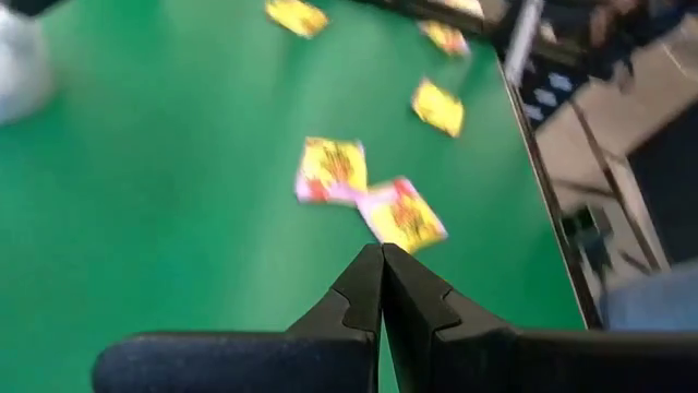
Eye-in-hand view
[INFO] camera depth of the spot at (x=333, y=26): 55.8 centimetres
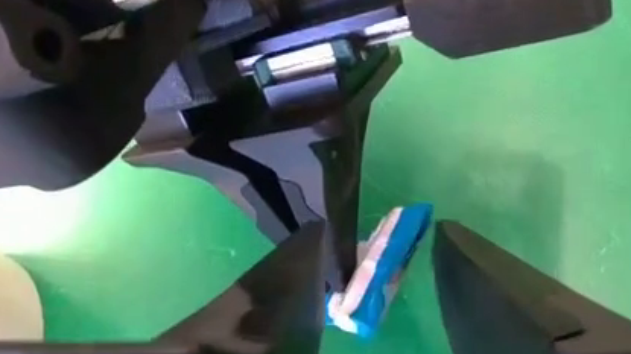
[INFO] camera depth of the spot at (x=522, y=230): 16.1 centimetres
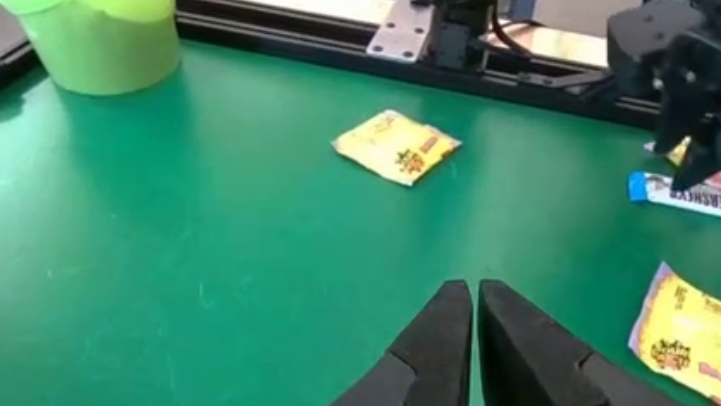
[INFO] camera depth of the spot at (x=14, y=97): 50.2 centimetres
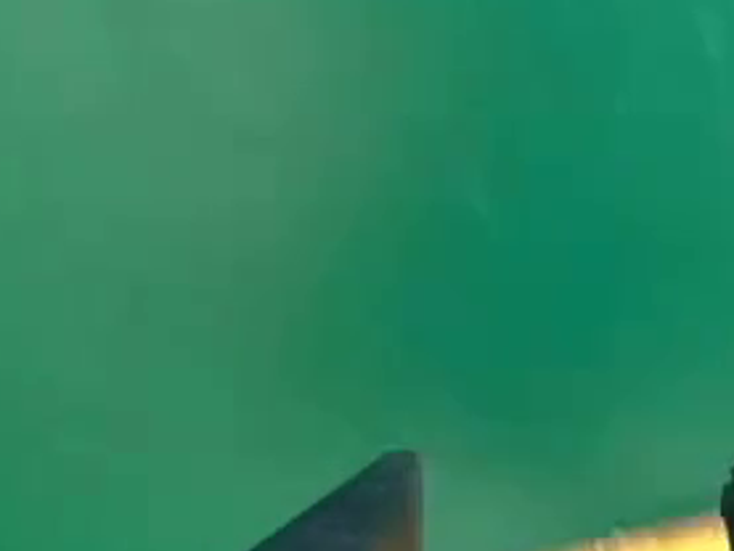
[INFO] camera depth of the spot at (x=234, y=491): 16.9 centimetres
